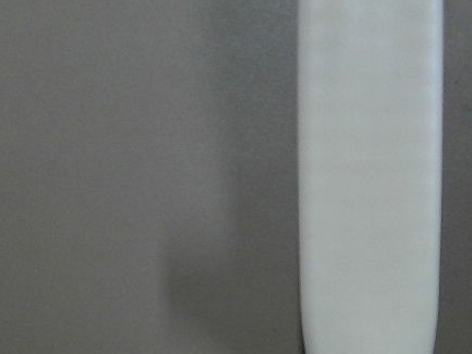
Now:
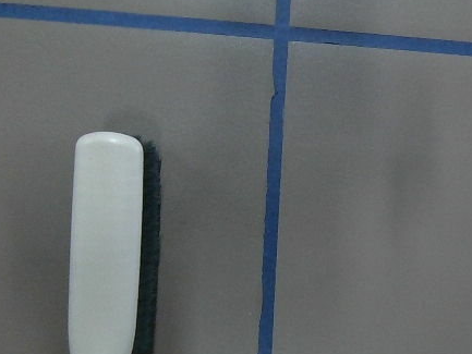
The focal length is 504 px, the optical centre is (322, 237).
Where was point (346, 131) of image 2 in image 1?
out of view
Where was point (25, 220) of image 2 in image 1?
[202, 112]
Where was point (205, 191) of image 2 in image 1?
out of view
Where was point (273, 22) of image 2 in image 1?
out of view
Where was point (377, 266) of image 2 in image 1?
out of view
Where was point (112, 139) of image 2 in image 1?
out of view
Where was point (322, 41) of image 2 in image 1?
out of view
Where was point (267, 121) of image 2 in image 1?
out of view
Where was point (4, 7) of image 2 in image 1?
out of view
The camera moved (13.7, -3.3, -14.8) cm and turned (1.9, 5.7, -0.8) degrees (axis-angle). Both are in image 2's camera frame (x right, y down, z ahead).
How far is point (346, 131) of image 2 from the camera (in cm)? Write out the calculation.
In image 1: out of view, so can't triangulate
Depth: about 36.3 cm
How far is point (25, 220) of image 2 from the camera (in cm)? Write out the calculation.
In image 1: (202, 112)
Lens distortion: small
Without the rotation = (202, 112) rotated by (-1.9, -5.7, 0.8) degrees = (150, 124)
Disparity in x = 150 - 25 = 125 px
Pixels from centre = 150 - 322 = -172 px
Depth = (focal length * move right - pixels from centre * move ahead) / disparity = (504 * 13.7 - (-172) * (-14.8)) / 125 = (6904.8 - 2545.6) / 125 = 4359.2 / 125 = 34.9 cm
